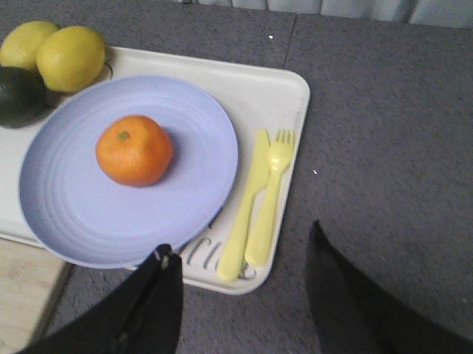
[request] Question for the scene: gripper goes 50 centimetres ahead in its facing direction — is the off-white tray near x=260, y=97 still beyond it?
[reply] No.
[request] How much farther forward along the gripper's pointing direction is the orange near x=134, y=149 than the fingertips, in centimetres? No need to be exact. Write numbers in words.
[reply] Twenty-two centimetres.
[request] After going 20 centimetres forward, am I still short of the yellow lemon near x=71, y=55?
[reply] Yes.
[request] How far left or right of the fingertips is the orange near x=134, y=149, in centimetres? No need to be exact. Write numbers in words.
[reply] Ten centimetres to the left.
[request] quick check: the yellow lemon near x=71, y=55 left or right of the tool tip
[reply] Left.
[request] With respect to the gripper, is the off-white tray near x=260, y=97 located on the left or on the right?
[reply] Right.
